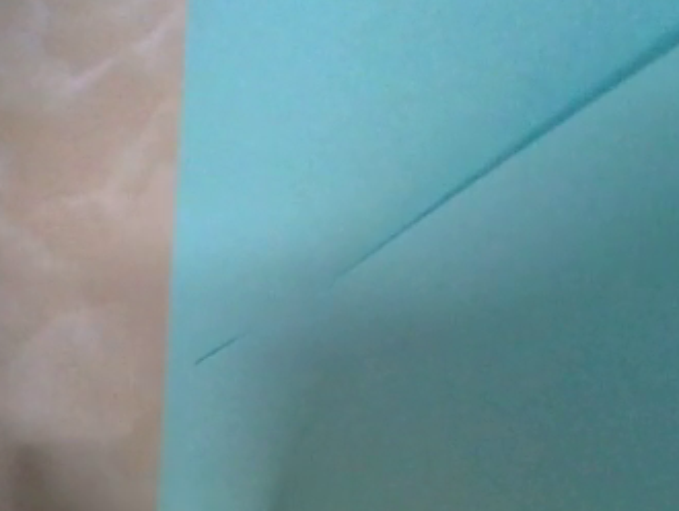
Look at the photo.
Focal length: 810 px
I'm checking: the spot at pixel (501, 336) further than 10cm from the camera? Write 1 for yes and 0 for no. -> 0
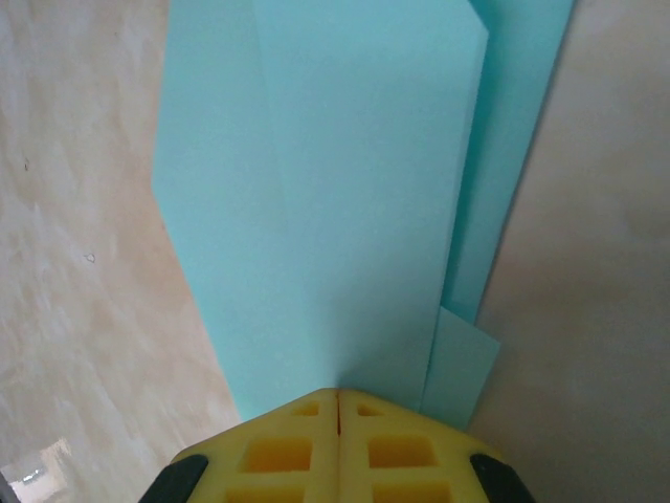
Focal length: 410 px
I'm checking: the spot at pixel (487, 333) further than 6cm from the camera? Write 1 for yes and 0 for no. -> 1
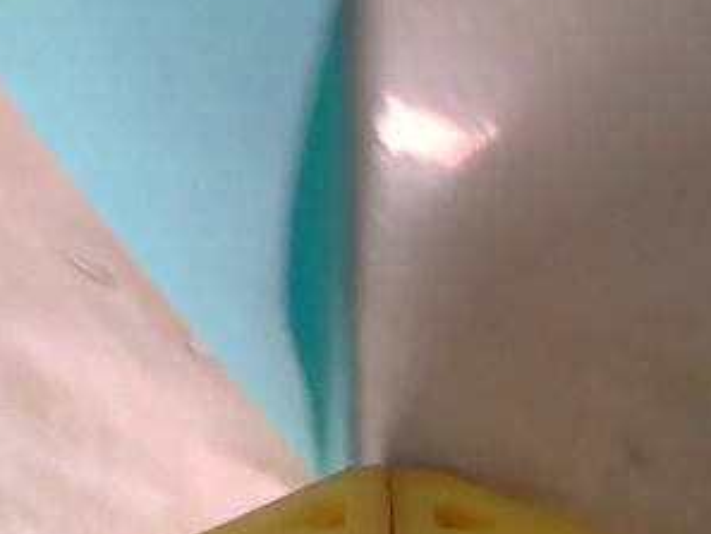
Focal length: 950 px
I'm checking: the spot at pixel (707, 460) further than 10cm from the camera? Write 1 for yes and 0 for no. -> 0
